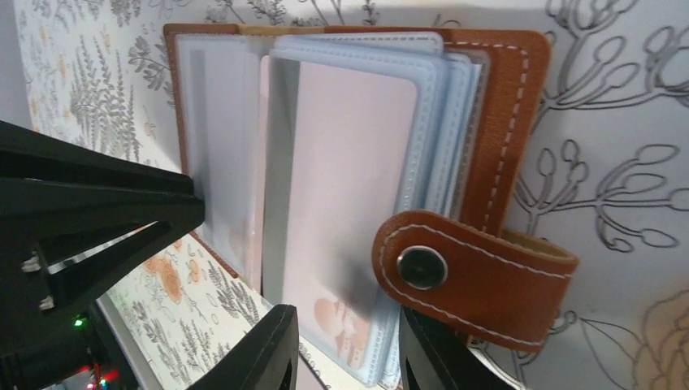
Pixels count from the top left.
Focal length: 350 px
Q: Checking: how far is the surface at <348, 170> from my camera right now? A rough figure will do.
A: 9 cm.
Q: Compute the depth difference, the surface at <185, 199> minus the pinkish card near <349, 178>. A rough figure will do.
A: The surface at <185, 199> sits 6 cm further back.
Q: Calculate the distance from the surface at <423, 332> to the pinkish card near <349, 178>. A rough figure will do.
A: About 4 cm.
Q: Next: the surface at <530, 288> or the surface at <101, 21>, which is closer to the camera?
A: The surface at <530, 288>, it seems.
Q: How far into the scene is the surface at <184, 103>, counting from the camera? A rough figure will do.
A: Roughly 15 cm.
